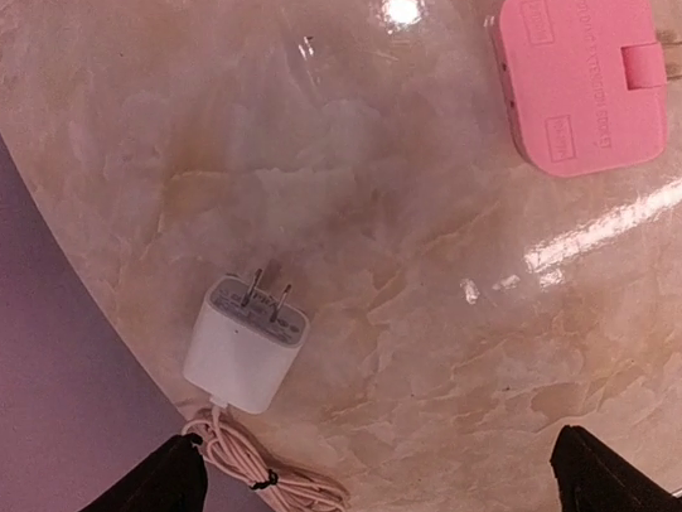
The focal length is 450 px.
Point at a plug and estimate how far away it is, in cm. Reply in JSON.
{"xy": [250, 336], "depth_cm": 15.9}
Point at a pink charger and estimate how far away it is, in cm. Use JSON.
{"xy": [580, 52], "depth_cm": 12.0}
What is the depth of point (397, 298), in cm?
17.6
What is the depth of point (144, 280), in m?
0.19
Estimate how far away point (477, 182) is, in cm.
15.6
